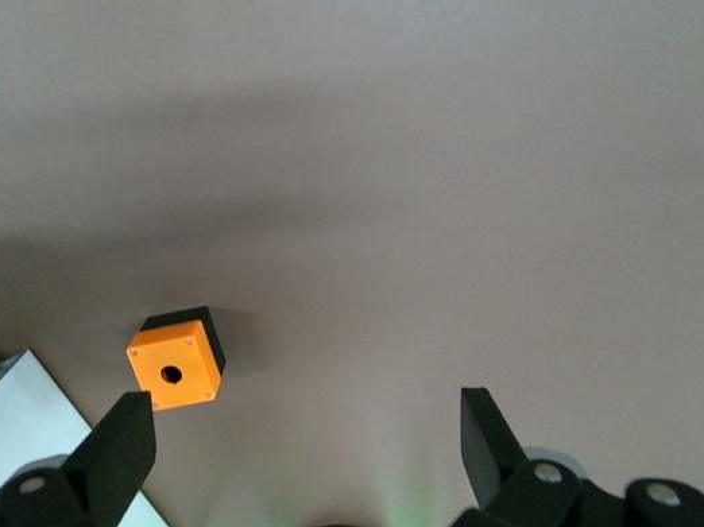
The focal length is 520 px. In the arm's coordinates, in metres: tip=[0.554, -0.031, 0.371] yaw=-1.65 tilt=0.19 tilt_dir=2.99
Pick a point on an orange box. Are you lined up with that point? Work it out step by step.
Orange box: at (174, 353)
Where the gripper would land: (331, 154)
Error right in the picture ≈ -0.159 m
Error up in the picture ≈ -0.188 m
Picture right, in the arm's axes = (cos(yaw), sin(yaw)) = (cos(-1.65), sin(-1.65)) = (-0.079, -0.997)
Picture up, in the arm's axes = (-sin(yaw), cos(yaw)) = (0.997, -0.079)
Move = error right · picture right + error up · picture up = -0.159 · (-0.079, -0.997) + (-0.188) · (0.997, -0.079) = (-0.175, 0.173) m
Target = tip + move = (0.554, -0.031) + (-0.175, 0.173) = (0.379, 0.142) m
Distance to move = √((-0.175)² + 0.173²) = 0.246 m
Lined up (within 0.02 m)? 0.246 ≥ 0.02, so no
